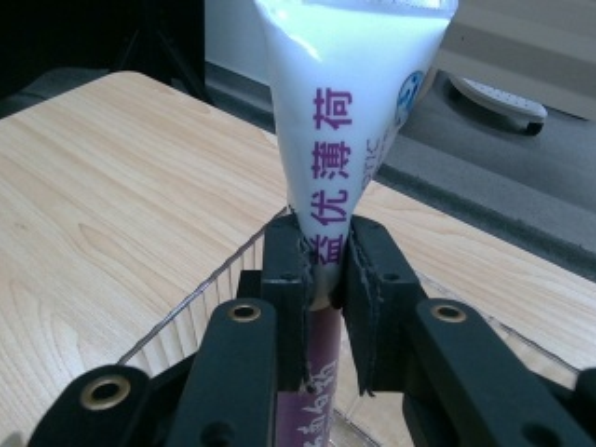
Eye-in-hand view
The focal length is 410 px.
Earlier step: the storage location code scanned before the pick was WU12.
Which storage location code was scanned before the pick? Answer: The storage location code was WU12.
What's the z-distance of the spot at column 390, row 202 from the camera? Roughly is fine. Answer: 33cm
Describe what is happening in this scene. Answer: A black gripper is holding a white and purple tube with Chinese writing on it between its two jaws. Below it is a wire basket on a light wood-grain table. Behind the table there is a grey surface with a pale object on it.
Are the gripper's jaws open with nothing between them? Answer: No, they are closed around a tube.
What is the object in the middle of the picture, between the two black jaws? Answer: It is a white and purple squeeze tube that looks like toothpaste.
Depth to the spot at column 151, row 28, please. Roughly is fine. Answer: 124cm
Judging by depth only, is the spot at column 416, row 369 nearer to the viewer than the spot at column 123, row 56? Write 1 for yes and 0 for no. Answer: 1
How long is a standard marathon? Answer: About 42.2 kilometres
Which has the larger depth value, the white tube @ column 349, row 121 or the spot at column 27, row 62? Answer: The spot at column 27, row 62
